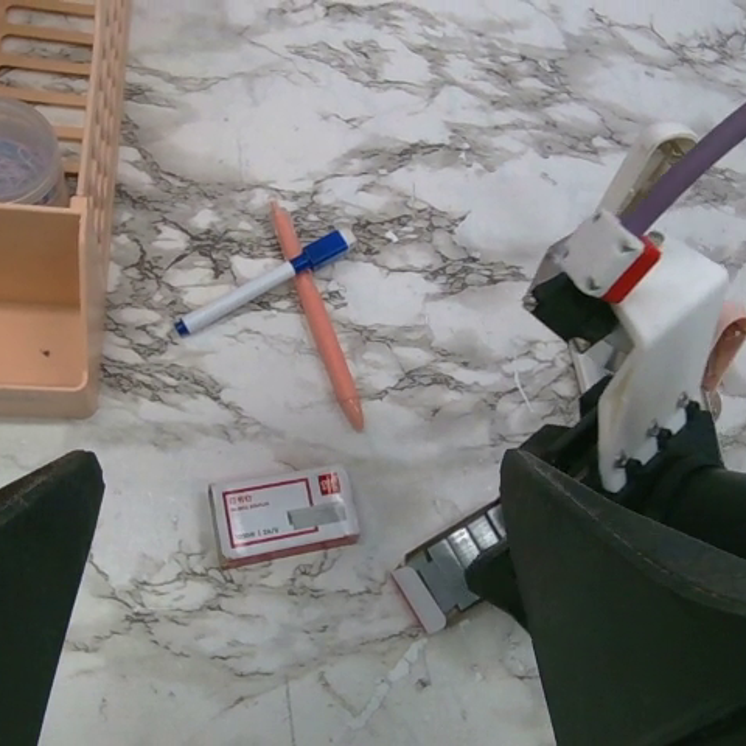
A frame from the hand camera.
How wide should I open the fingers to get around the red-and-white box? 3.8 cm
Measure the red-and-white box for me, longest side. 6.8 cm
Who's farther from the camera here, the red-and-white box or the orange pen seen at (313, 303)? the orange pen
What's the z-distance of the blue-capped pen seen at (327, 249) from the camera? 37.1 cm
